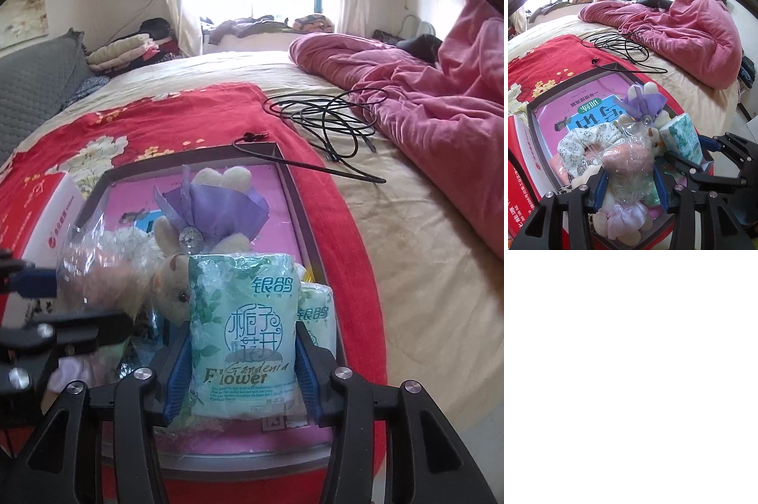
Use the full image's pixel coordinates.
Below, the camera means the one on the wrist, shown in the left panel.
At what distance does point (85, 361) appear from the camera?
0.11 meters

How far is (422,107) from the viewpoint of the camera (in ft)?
0.90

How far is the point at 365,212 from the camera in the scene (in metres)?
0.24

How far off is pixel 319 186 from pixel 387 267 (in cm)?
10.7

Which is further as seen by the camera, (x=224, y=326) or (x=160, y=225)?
(x=160, y=225)

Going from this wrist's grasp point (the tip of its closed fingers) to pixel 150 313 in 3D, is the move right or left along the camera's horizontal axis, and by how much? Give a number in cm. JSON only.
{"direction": "left", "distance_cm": 5.4}

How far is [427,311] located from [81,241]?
10.35 inches

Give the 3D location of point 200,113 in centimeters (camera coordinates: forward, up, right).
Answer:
(42.7, 28.7, -10.3)

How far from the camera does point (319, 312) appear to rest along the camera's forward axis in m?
0.12

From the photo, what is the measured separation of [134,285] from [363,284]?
16.1 centimetres

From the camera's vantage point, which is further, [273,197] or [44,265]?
[273,197]

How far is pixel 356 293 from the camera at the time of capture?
0.559ft

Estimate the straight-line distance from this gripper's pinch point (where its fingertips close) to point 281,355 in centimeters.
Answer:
3.6

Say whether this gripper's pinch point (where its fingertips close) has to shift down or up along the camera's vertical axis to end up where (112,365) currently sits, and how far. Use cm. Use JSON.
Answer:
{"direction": "down", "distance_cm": 1.9}

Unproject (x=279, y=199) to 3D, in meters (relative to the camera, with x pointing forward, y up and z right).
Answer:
(0.244, 0.054, 0.028)

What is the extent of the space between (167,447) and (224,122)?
45.6 cm

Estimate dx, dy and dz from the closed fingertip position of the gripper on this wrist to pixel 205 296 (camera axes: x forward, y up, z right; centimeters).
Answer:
(-2.7, 2.5, -1.7)

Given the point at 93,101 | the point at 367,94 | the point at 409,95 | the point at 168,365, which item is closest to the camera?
the point at 168,365

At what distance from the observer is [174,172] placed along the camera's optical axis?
27.5cm

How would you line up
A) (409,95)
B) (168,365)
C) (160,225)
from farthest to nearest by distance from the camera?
(409,95) > (160,225) > (168,365)

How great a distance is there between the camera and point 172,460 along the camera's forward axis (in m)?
0.10

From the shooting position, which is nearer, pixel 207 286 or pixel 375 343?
pixel 207 286

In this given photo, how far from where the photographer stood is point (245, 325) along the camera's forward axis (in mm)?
96

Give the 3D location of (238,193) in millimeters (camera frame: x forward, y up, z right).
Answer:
(124, 31, -7)

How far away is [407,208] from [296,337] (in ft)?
0.80

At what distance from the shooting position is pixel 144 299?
11.3cm

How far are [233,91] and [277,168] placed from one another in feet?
1.26
